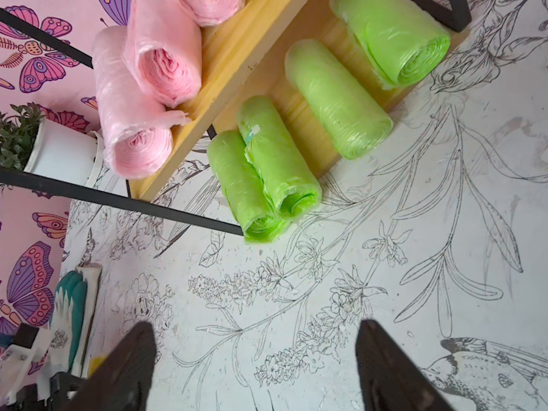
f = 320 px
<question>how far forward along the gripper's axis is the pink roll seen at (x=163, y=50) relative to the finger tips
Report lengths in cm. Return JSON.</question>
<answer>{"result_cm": 16.5}</answer>
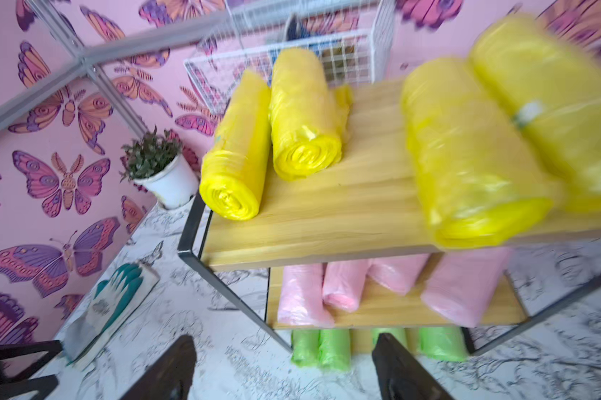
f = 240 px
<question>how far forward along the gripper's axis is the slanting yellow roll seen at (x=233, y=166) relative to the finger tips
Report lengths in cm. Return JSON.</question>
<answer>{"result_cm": 11.2}</answer>
